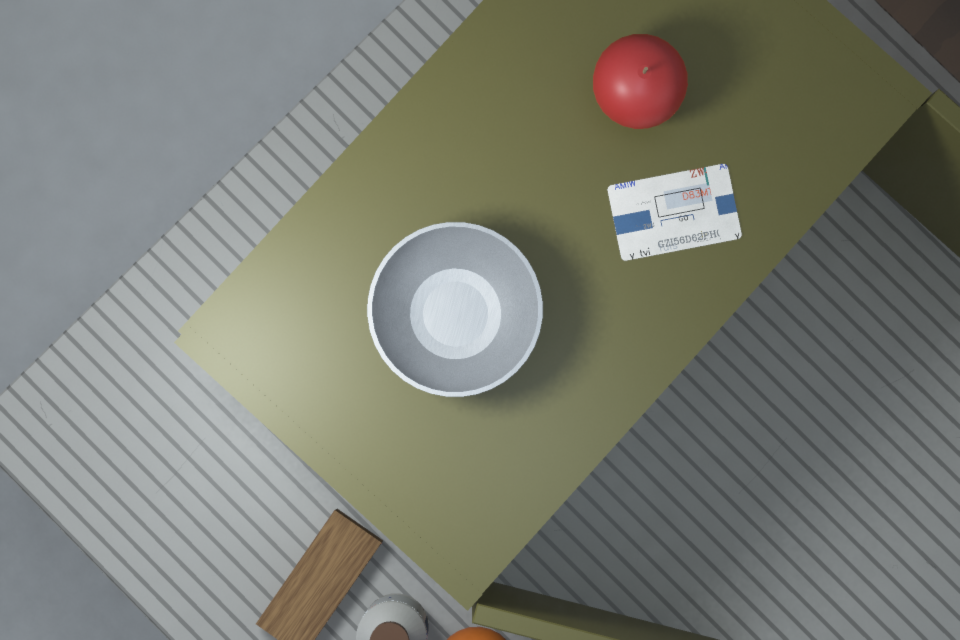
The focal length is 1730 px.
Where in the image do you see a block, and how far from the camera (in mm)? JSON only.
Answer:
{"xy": [320, 579], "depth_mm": 1401}

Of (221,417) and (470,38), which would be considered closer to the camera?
(470,38)

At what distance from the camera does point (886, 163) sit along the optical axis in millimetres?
1395

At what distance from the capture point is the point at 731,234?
1208 mm

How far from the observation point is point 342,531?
1.40 metres

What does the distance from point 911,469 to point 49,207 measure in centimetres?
127.8

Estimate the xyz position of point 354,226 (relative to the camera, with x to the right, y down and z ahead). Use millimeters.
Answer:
(-88, -65, 1208)

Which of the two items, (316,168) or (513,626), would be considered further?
(316,168)

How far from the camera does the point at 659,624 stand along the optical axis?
142.7cm

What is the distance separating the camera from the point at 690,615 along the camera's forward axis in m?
1.43

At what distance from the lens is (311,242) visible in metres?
1.21

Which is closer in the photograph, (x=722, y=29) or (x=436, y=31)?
(x=722, y=29)

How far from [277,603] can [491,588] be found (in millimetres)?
180

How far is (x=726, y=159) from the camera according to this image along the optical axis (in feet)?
3.98

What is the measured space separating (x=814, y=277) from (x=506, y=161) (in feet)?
1.20

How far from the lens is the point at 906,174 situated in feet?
4.53

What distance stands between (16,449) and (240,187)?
28.8 cm

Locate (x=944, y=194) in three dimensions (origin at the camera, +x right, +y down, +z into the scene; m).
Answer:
(0.363, -0.098, 1.350)
